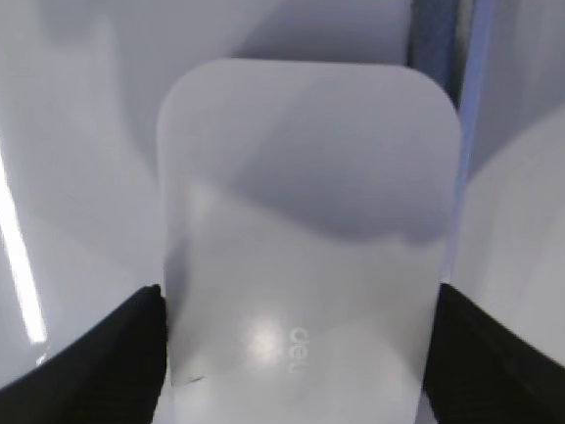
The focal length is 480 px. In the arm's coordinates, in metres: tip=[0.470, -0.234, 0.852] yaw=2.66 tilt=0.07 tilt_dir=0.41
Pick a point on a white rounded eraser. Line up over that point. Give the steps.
White rounded eraser: pixel (303, 261)
Going straight down, the gripper lands at: (291, 314)
Offset right in the image ~ 0.002 m
Offset up in the image ~ 0.022 m
Image right, in the arm's axes = (cos(yaw), sin(yaw)) = (cos(2.66), sin(2.66)) = (-0.886, 0.463)
Image up, in the arm's axes = (-sin(yaw), cos(yaw)) = (-0.463, -0.886)
Move = offset right * image right + offset up * image up = 0.002 * (-0.886, 0.463) + 0.022 * (-0.463, -0.886) = (-0.012, -0.019) m
Target = tip + move = (0.470, -0.234) + (-0.012, -0.019) = (0.458, -0.253) m
Length of the move = sqrt((-0.012)**2 + (-0.019)**2) = 0.022 m
Lined up to begin with (within 0.02 m)? 0.022 >= 0.02, so no
